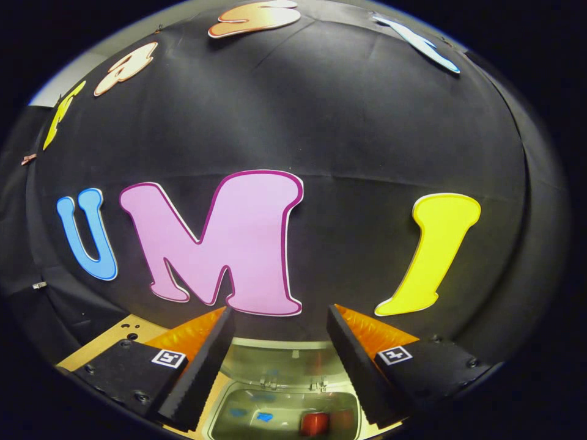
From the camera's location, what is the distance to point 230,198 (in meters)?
0.278

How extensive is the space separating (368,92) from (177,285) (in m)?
0.536

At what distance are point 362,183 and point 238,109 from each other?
0.214 meters

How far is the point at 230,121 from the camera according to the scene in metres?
0.244

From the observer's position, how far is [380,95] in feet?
0.704

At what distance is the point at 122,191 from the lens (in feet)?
0.921

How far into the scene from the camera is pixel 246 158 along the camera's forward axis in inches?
10.24

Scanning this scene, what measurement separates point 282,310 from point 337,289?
11.8cm

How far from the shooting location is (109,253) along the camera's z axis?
0.332m

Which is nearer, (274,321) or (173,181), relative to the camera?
(173,181)

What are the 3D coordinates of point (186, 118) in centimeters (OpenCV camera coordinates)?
(-16.5, -18.6, 24.2)

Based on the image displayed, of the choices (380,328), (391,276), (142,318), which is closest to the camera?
(380,328)

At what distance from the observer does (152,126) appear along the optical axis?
244mm

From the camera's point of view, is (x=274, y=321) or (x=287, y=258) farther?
(x=274, y=321)

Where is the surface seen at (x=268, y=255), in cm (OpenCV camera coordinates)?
(-3.9, 6.3, 30.6)

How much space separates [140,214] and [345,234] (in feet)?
1.204

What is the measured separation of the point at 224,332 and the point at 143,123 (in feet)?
1.290

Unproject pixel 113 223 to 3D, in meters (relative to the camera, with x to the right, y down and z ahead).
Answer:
(-0.404, 0.004, 0.308)

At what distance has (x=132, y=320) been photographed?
22.25 inches

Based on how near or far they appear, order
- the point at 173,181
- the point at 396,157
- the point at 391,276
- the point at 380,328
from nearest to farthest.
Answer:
1. the point at 380,328
2. the point at 396,157
3. the point at 173,181
4. the point at 391,276

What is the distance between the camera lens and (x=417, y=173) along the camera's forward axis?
0.811 ft

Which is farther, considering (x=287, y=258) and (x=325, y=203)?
(x=287, y=258)

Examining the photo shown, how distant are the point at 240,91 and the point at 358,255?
34.0cm
